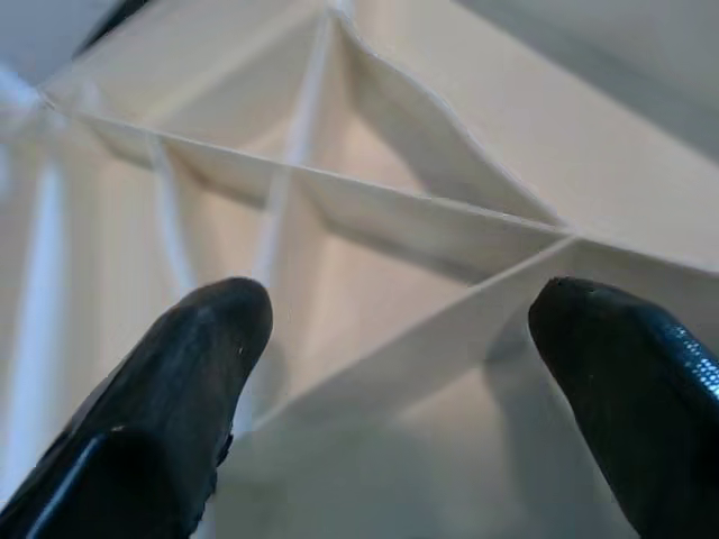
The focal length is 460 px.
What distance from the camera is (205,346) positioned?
7.0 centimetres

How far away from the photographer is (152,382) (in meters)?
0.060

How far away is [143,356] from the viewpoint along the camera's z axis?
64 millimetres

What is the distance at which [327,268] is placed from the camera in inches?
5.54

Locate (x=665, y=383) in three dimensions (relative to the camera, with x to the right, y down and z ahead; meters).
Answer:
(0.041, 0.016, 0.062)

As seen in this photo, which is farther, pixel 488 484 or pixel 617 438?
pixel 488 484

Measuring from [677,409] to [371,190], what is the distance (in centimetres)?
8.7

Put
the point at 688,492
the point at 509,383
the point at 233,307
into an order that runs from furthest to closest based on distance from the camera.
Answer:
the point at 509,383
the point at 233,307
the point at 688,492

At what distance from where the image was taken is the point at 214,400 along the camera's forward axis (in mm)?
73

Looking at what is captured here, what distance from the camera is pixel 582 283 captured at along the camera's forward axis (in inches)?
3.47

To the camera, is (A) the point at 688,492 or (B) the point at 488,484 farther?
(B) the point at 488,484

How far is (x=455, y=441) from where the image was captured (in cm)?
10.7

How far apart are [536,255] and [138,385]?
0.270 ft

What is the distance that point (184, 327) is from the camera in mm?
70

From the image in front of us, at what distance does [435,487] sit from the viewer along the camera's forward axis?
10.7cm

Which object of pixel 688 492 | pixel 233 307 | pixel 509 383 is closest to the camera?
pixel 688 492

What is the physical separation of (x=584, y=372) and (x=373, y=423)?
0.052m

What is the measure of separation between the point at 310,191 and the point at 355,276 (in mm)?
29

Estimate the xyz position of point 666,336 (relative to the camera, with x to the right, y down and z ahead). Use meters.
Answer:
(0.044, 0.010, 0.066)

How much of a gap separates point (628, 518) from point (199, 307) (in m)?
0.077

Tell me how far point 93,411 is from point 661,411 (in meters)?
0.076

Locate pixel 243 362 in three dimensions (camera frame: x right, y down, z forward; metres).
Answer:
(-0.024, 0.018, 0.091)

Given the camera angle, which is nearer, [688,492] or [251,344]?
[688,492]
